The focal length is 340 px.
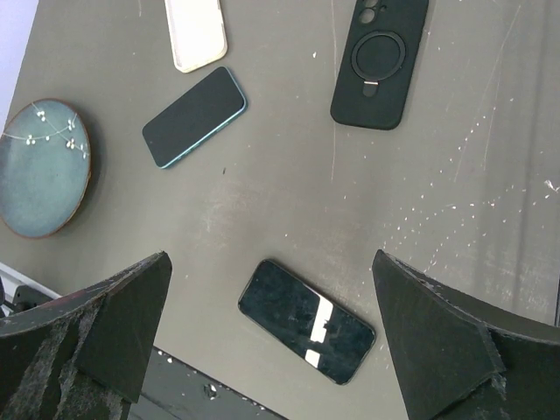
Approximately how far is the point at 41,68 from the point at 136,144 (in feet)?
0.847

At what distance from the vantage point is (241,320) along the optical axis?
1.320 ft

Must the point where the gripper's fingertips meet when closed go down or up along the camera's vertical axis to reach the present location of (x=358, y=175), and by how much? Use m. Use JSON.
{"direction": "up", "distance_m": 0.060}

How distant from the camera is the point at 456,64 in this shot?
343 millimetres

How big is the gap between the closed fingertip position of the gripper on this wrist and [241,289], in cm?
26.9

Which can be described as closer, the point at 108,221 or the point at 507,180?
the point at 507,180

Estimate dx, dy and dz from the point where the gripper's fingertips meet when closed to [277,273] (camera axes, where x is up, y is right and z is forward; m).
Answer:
(-0.047, 0.001, 0.234)

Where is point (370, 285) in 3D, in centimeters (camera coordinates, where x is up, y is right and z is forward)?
(-7.6, 9.4, 35.6)

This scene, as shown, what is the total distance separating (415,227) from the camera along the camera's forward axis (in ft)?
1.131

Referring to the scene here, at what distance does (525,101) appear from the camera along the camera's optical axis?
1.048ft

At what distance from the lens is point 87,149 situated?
479 millimetres

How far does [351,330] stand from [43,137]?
53.6 cm

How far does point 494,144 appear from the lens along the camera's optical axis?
1.068 feet

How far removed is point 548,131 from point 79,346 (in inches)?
15.30

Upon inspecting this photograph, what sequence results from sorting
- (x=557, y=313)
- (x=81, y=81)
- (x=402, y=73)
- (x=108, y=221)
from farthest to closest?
(x=81, y=81)
(x=108, y=221)
(x=402, y=73)
(x=557, y=313)

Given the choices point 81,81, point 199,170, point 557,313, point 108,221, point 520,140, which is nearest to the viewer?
point 557,313

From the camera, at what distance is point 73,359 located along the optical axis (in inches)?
3.10

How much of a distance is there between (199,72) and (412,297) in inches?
16.93

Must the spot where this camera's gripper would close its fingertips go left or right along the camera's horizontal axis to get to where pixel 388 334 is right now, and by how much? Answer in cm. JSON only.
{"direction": "right", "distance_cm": 4.5}

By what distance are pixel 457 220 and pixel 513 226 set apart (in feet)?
0.155

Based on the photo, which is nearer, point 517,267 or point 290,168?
point 517,267

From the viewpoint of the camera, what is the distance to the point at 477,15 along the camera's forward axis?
1.113ft

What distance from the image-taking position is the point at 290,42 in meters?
0.409

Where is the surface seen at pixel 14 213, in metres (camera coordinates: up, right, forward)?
(0.000, -0.411, 0.525)

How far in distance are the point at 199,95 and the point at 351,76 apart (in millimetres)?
194

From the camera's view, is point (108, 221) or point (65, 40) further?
point (65, 40)

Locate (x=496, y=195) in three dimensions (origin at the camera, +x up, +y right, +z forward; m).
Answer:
(0.016, 0.205, 0.322)
